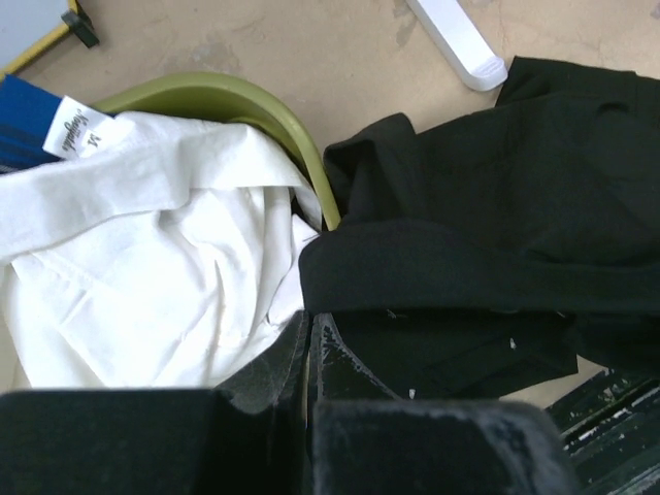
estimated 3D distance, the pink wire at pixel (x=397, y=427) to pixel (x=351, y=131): Pink wire not found
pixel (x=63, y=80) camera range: 39.5 centimetres
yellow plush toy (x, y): No yellow plush toy visible
